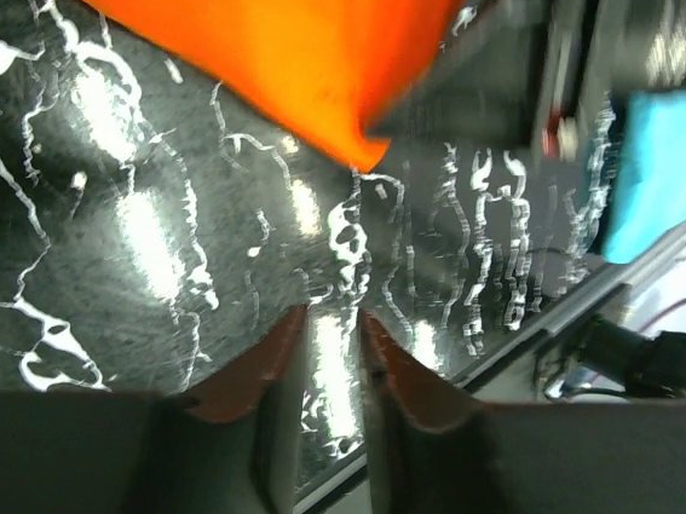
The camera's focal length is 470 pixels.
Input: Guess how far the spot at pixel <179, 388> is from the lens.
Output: 249 mm.
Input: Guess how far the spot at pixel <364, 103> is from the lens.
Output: 235 mm.
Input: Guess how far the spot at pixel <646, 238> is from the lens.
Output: 529 mm.
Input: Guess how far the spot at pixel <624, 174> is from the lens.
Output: 478 mm.
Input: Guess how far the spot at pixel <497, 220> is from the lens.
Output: 383 mm.
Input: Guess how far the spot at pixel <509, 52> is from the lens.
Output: 197 mm.
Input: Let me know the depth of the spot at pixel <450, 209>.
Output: 341 mm.
